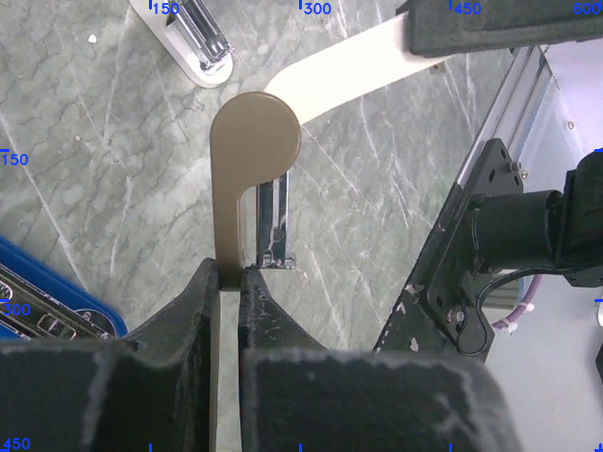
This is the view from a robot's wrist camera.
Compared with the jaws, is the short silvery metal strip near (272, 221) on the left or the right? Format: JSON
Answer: {"answer": "right"}
